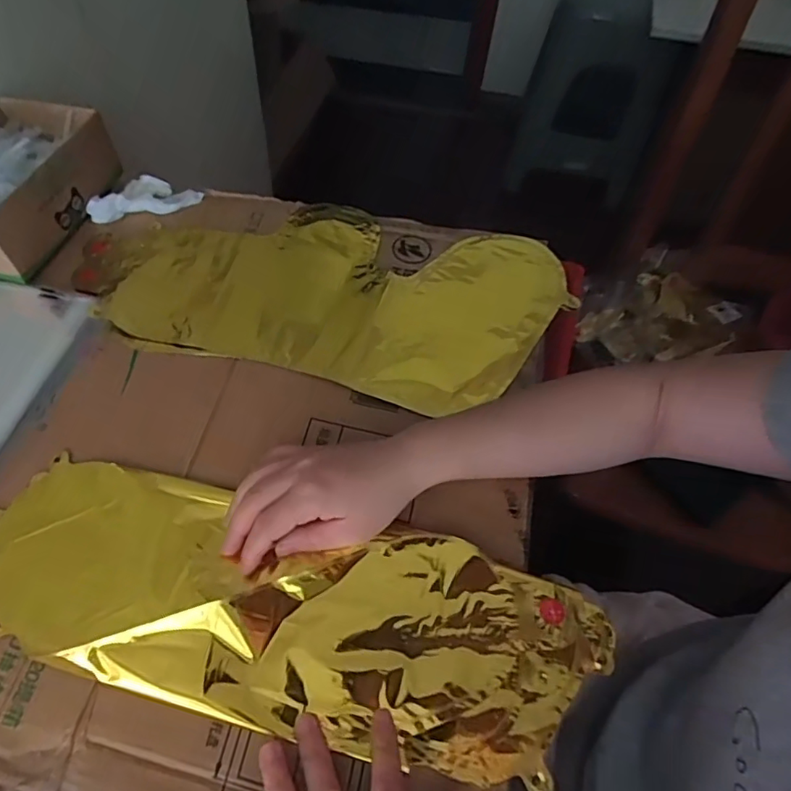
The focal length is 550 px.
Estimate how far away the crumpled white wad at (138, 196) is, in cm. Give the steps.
Endpoints: (86, 212), (204, 193)
Actual size ≈ 12.2 cm
Size in the image = √((204 − 86)² + (212 − 193)²) = 120 px
Depth = focal length × actual size / size in the image = 550 × 12.2 / 120 = 55.9 cm
